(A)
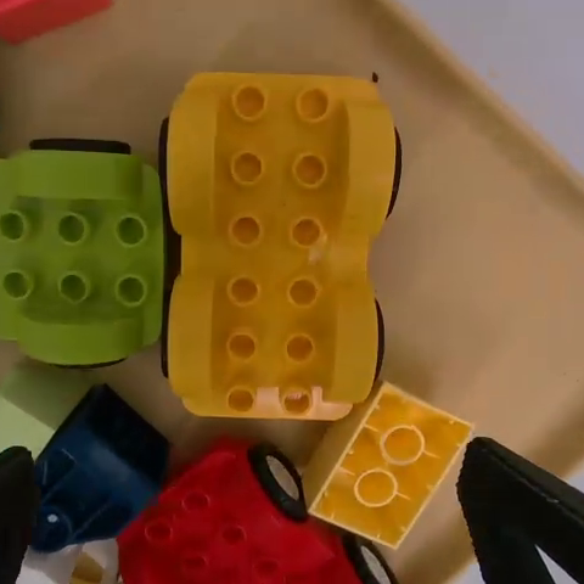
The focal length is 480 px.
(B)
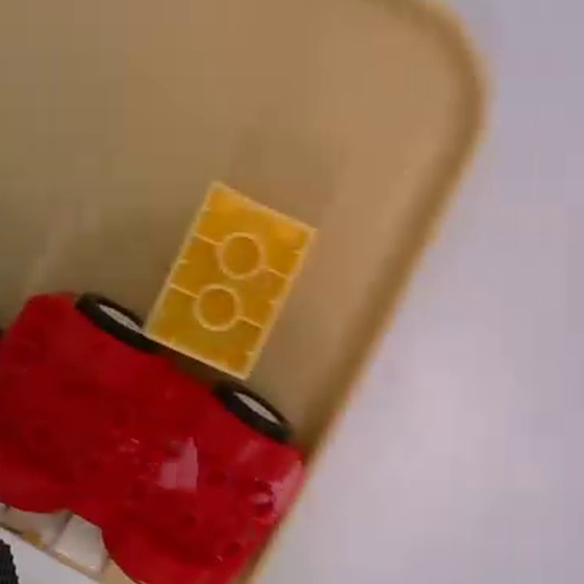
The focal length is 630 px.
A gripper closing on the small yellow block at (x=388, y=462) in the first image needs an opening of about 0.037 m.
